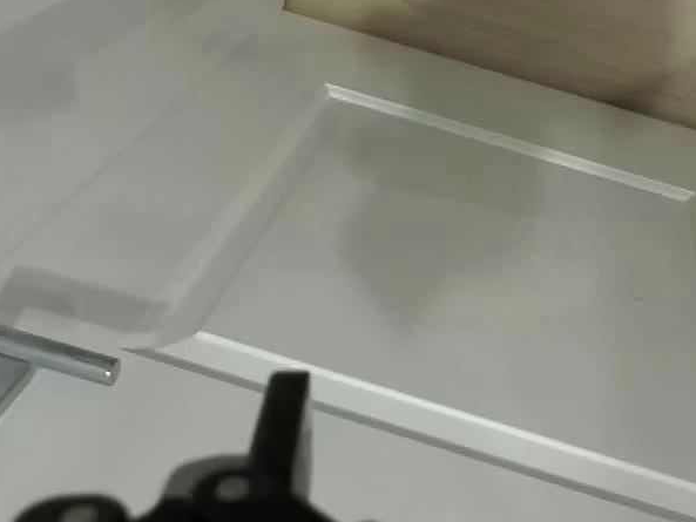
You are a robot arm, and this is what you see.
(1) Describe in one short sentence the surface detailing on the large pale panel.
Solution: It has a recessed rectangular section with a raised, bevelled border.
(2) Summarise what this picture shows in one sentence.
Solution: A tilted close-up of a white panelled door with a shiny metal handle at the left and part of a black gripper at the bottom.
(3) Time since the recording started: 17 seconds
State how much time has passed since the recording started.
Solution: 17 seconds
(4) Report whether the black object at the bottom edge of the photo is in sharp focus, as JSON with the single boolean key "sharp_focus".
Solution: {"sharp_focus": false}
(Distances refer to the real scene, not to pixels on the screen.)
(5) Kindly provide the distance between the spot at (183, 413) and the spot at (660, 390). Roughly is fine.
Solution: 16 inches.
